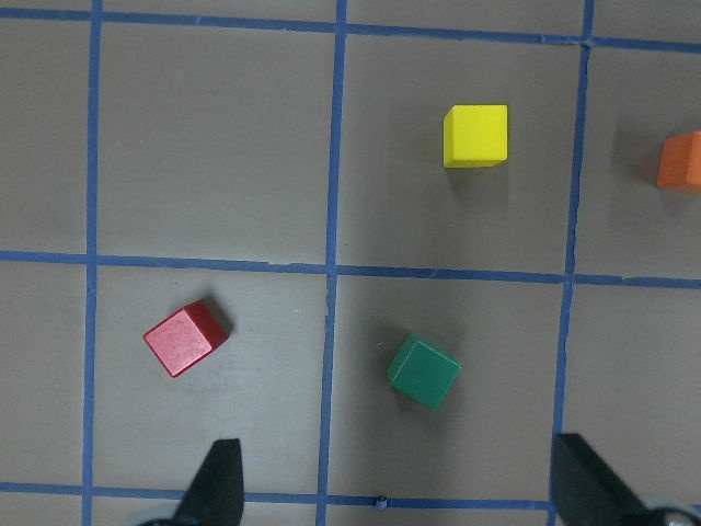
**sideways and vertical correction to aim the gripper at the yellow cube at (473, 128)? Reply in plain English.**
That's 9.3 cm to the right and 14.5 cm up.

**Is the red block at (188, 334) sitting left or right of the fingertips? Reply in plain English.**
Easy: left.

**Along the direction of approach, how far does the yellow cube at (473, 128) lie ahead of the tips? Reply in plain English.**
Estimated 31.5 cm.

**Relative to where the hand is now, is the green cube at (422, 372) left or right? Reply in plain English.**
My answer: right.

**If the gripper moves 40 cm in the direction it points, is it still short of the green cube at (422, 372), or not? Answer yes or no.**
no

